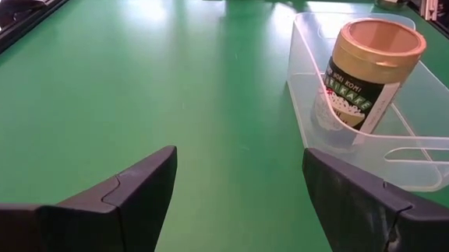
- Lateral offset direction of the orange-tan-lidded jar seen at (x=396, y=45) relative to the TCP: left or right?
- Right
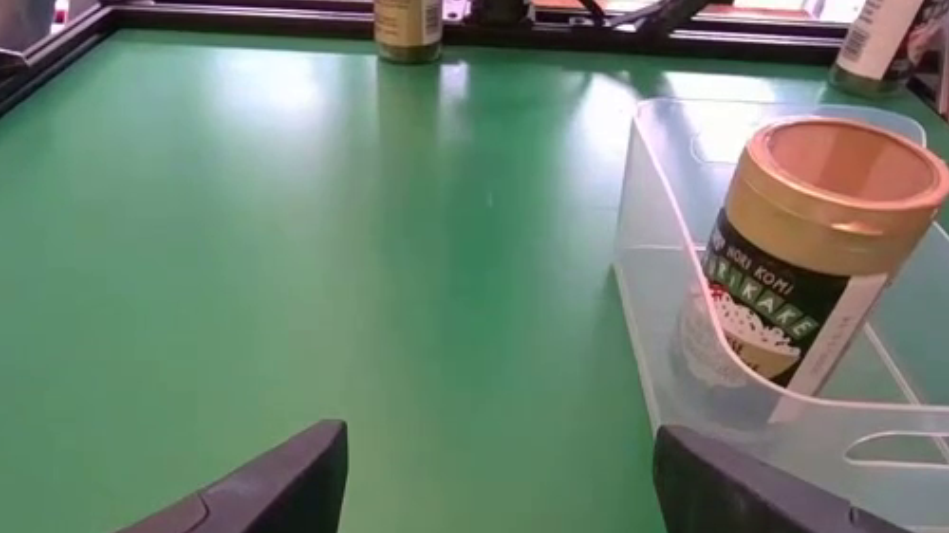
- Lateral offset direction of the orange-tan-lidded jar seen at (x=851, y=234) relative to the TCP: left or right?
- Right
